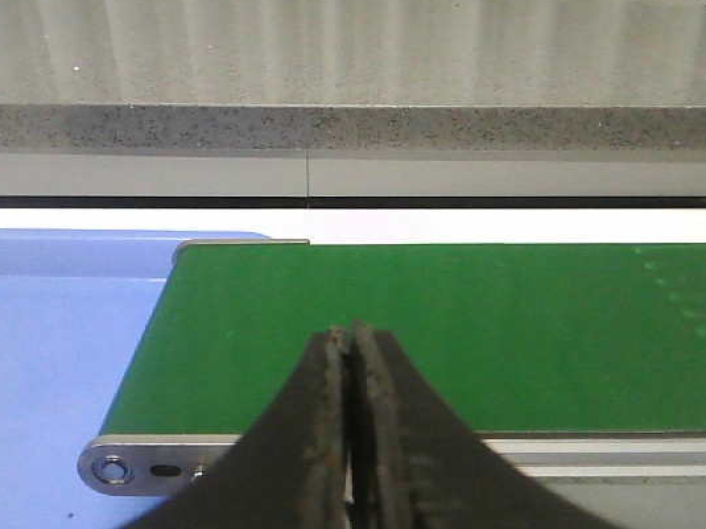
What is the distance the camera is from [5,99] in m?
0.531

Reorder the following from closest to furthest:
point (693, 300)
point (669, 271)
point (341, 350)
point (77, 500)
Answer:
point (341, 350) → point (77, 500) → point (693, 300) → point (669, 271)

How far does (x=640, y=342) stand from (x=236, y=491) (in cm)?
27.8

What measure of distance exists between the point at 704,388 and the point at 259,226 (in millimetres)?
362

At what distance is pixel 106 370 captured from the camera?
383 mm

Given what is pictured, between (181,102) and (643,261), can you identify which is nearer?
(643,261)

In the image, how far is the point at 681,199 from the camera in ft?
1.923

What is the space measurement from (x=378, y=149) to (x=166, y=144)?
180 mm

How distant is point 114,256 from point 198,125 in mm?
137

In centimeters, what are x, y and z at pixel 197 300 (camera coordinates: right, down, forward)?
(-8.0, 1.8, 33.2)

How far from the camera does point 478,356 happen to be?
0.297 m

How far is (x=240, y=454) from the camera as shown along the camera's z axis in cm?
7.8

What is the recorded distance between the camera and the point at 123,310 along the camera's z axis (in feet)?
1.427

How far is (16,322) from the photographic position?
42.2 centimetres

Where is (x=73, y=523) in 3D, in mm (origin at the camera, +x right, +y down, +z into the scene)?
(-125, 115, 298)

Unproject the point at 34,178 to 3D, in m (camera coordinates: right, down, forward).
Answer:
(-0.279, -0.075, 0.565)

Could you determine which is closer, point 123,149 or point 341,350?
point 341,350

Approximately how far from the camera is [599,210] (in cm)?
56.7

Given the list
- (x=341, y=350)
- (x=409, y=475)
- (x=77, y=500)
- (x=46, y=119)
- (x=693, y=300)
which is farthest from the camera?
(x=46, y=119)

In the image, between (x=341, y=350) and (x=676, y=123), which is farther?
(x=676, y=123)

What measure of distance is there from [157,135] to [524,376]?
1.256 ft

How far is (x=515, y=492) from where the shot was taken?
0.230 ft

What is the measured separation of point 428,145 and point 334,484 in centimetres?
49.7
